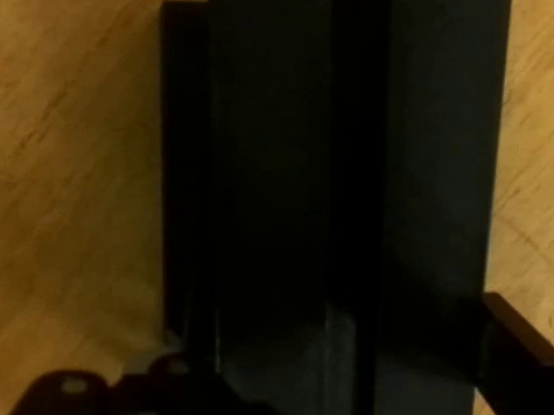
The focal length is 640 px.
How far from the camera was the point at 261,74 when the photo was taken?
13.3 cm

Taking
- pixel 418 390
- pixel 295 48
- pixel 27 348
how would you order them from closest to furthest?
pixel 295 48 → pixel 418 390 → pixel 27 348

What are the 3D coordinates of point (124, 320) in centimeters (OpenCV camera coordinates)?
(-4.5, 3.3, 18.4)

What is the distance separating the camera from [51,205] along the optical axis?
172mm

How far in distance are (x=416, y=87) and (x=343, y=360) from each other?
0.070 m

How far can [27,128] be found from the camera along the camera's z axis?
166 mm

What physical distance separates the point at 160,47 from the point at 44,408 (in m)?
0.100

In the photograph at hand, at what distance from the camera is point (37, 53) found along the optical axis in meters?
0.164

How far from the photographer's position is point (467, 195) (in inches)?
5.73

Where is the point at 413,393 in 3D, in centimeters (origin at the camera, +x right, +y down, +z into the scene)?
(3.3, 4.5, 15.7)

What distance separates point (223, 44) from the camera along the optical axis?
130 millimetres

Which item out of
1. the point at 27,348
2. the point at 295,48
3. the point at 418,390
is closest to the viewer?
the point at 295,48

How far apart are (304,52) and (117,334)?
10.0 cm

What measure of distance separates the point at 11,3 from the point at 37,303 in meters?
0.080

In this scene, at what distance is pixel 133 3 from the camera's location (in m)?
0.168

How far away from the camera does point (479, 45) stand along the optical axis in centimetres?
13.7

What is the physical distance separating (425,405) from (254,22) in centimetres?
9.9

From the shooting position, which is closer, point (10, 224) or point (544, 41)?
point (10, 224)

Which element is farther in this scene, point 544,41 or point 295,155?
point 544,41

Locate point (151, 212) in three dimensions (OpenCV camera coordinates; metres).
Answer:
(-0.036, 0.001, 0.180)

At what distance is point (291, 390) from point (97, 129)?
0.085 meters

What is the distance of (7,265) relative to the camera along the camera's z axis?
0.172 metres

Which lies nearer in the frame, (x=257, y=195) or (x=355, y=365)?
(x=257, y=195)
